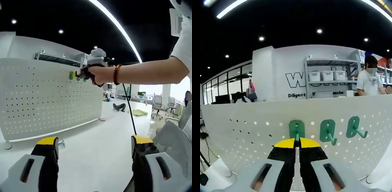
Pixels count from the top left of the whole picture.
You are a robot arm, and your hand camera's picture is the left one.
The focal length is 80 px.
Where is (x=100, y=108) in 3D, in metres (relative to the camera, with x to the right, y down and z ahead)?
(0.039, 0.105, 0.701)

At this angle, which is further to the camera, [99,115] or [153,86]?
[153,86]

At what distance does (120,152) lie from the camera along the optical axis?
0.298 m

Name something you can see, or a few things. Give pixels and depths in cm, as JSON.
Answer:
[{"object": "white counter", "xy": [95, 136], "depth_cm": 43.3}]

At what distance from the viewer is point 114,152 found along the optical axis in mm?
302

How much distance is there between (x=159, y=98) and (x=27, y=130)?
13.592 feet

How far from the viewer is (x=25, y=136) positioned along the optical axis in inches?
10.25

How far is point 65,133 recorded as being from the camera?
16.70 inches

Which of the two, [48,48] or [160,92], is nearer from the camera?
[48,48]

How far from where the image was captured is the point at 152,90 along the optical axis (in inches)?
180.74

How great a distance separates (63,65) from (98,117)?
19.66 inches

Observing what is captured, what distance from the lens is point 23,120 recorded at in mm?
259

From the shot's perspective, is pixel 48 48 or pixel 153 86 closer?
pixel 48 48

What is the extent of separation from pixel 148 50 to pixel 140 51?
41.4cm

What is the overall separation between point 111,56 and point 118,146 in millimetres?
4756

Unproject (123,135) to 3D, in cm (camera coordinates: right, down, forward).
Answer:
(17.1, 23.5, 45.5)

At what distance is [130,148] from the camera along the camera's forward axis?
326mm

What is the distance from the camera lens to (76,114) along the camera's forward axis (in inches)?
19.99
